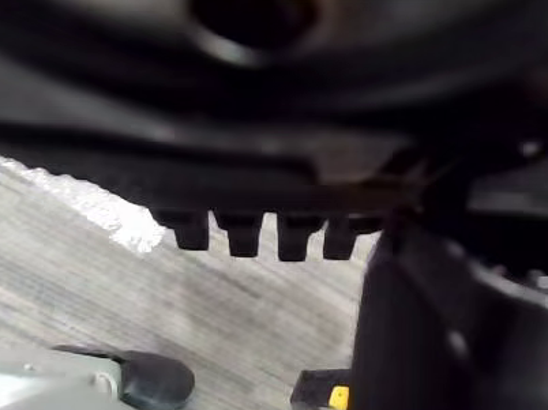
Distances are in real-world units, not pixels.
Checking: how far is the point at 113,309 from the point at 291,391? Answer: ~0.301m
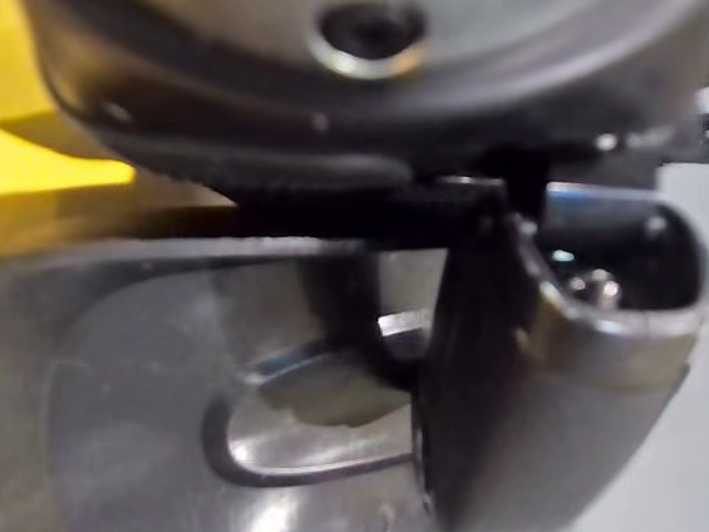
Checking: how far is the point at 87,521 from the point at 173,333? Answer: ~0.058m
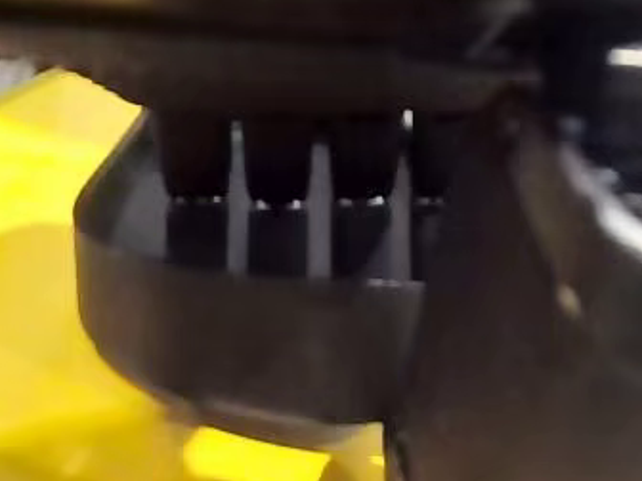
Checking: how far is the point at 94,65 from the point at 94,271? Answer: ~0.041m
